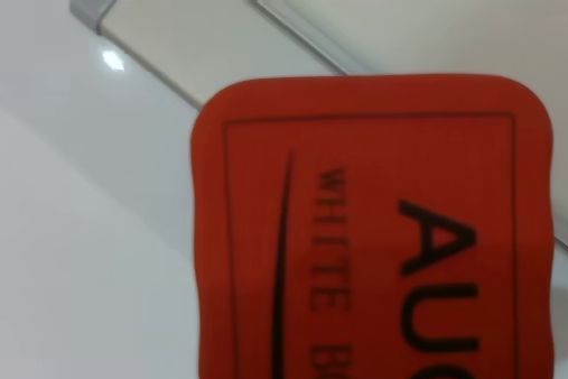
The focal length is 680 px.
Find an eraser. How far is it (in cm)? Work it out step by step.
Location: (373, 314)
Opposite edges: (198, 306), (549, 306)
Size in the image = 549 - 198 = 351 px
Actual size ~ 5.0 cm
Depth = focal length * actual size / size in the image = 680 * 5.0 / 351 = 9.7 cm
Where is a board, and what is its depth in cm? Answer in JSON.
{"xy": [67, 282], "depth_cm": 26.5}
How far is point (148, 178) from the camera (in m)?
0.266
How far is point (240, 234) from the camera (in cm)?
9.7
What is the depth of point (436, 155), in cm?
9.8
